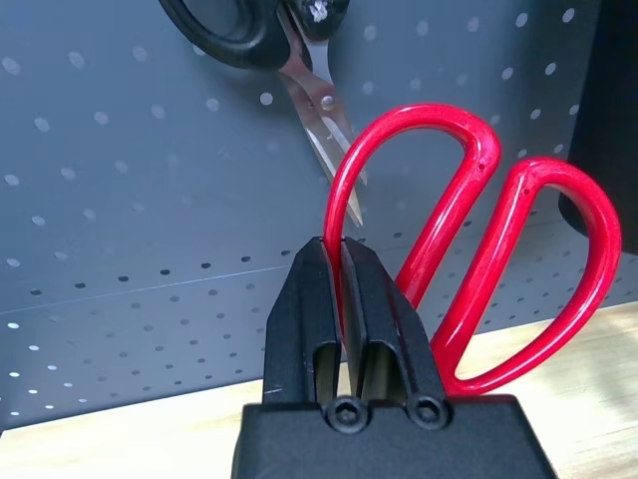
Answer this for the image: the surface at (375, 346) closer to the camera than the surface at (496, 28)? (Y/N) Y.
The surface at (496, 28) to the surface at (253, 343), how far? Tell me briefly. Around 27.7 centimeters.
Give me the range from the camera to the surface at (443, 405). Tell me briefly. Roughly 6.7 centimeters from the viewpoint.
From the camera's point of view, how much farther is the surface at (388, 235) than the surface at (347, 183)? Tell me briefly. Close to 15.5 centimeters.
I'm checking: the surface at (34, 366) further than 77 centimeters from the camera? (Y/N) N.
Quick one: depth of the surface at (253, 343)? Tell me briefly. 32.8 centimeters or so.
